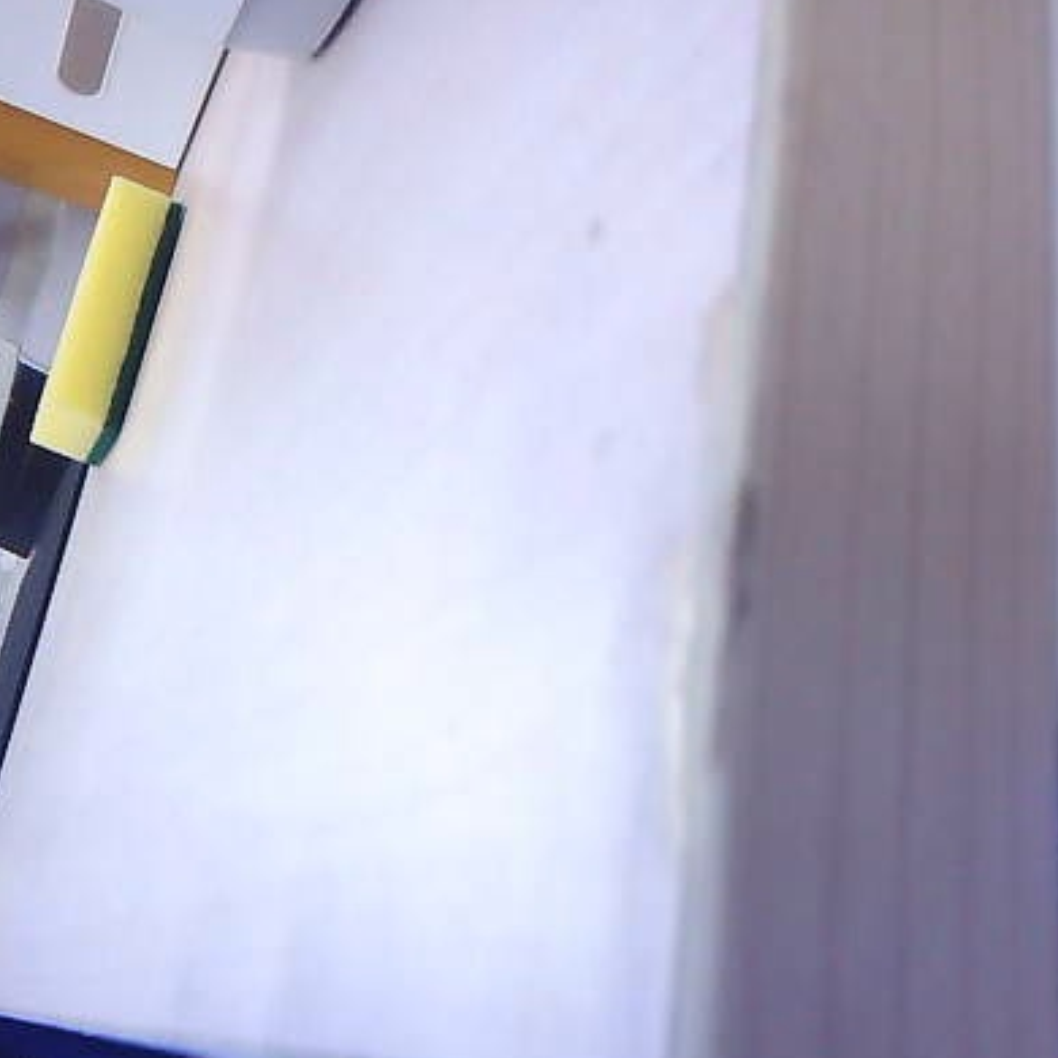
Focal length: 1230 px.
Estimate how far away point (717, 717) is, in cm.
6.5
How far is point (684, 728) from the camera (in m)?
0.066
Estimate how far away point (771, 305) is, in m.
0.073
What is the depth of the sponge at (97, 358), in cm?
50.5
